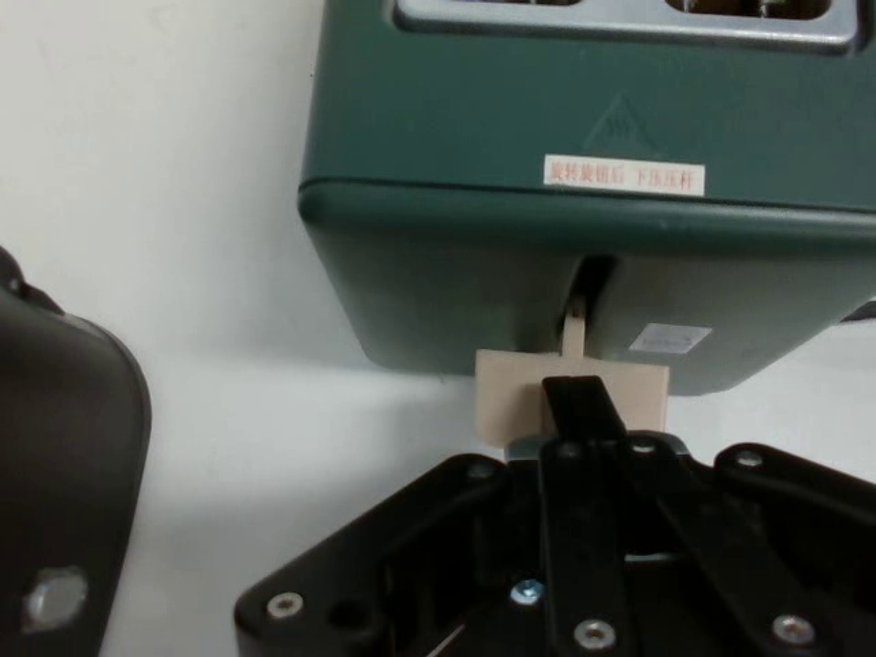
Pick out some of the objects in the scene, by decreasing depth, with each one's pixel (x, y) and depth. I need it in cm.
1. black plastic object: [75, 415], 25.3 cm
2. green toaster: [701, 174], 15.9 cm
3. black plastic object: [611, 541], 11.4 cm

